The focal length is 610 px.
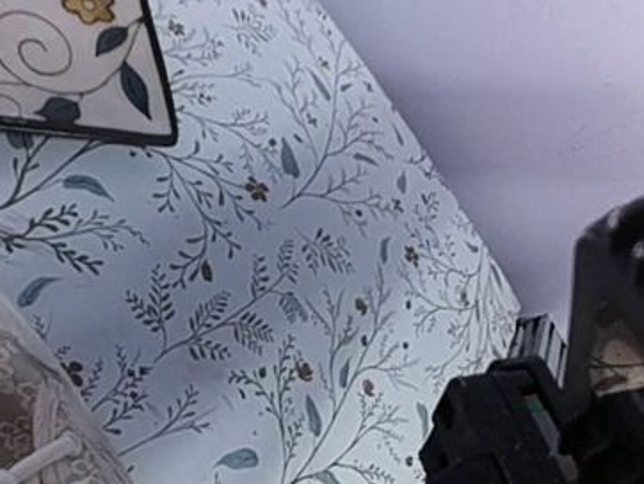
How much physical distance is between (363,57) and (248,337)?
39.7 cm

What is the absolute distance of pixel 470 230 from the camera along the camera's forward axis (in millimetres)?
597

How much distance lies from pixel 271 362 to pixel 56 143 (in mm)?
160

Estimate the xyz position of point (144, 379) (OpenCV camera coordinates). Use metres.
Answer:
(-0.079, 0.061, 0.258)

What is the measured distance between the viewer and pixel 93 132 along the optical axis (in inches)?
10.83

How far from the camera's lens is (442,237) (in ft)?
1.772

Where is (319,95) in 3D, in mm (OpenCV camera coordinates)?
(-1, -119, 485)

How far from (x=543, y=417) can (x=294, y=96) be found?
36.6 centimetres

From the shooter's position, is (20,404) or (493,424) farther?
(20,404)

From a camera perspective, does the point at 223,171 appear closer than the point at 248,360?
No

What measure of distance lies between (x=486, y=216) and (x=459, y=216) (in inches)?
2.24

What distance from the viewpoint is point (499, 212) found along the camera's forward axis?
0.629m

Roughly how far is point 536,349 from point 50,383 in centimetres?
53.4

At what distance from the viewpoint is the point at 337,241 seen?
0.415 m

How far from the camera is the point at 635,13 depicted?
1.618ft

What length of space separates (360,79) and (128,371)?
0.388 metres

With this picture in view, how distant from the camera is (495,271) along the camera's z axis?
0.605m

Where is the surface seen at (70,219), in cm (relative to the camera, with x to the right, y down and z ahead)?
(-11.6, -1.1, 26.4)

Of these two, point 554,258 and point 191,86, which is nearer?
point 191,86

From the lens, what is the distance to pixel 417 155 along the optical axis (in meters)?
0.575

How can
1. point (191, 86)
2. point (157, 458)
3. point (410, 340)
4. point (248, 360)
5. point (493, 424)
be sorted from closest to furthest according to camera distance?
1. point (493, 424)
2. point (157, 458)
3. point (248, 360)
4. point (191, 86)
5. point (410, 340)

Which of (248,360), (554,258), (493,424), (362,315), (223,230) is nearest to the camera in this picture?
(493,424)

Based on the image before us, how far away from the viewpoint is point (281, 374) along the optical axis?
0.322 m
